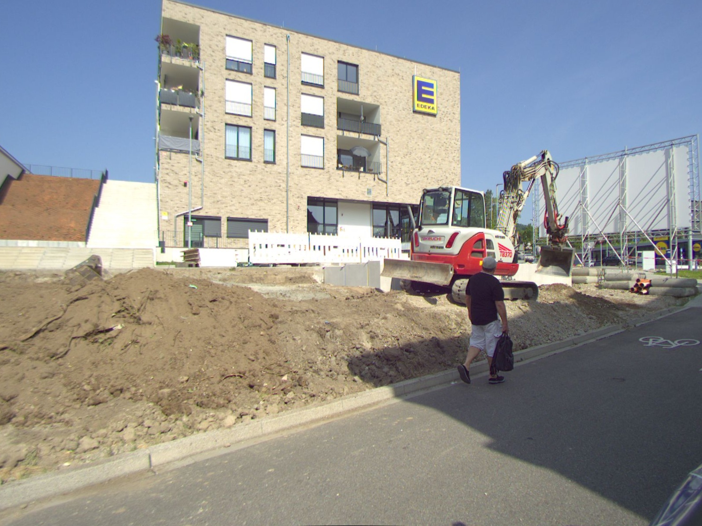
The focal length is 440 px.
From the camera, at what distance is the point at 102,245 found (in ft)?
87.5

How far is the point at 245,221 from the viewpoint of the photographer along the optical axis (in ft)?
102

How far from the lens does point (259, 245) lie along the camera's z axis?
13.1 m

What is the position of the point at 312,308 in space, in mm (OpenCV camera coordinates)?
(-645, 726, 7204)

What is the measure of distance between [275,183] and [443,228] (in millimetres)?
24404

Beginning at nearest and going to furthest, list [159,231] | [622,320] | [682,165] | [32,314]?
1. [32,314]
2. [622,320]
3. [682,165]
4. [159,231]

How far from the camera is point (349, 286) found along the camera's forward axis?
10.2 meters

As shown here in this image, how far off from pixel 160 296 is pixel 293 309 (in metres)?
2.01

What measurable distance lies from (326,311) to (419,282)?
3799mm

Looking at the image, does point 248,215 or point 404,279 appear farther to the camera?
point 248,215

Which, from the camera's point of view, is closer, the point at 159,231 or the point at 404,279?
the point at 404,279

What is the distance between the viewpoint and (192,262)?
11.1 meters

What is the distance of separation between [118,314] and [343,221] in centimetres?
3154

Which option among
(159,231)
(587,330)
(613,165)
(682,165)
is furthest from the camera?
(159,231)

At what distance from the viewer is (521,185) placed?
11149mm

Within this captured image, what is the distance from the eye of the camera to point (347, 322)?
6937mm

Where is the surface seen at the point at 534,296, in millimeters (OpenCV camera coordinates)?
(4322, 748, 10269)

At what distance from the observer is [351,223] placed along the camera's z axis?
121ft

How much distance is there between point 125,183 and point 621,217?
37.3 meters

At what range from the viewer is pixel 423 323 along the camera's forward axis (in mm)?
7331

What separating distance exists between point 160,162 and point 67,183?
13592mm

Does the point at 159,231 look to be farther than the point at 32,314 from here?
Yes

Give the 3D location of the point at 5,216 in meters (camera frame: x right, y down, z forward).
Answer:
(-21.51, -2.77, 27.21)
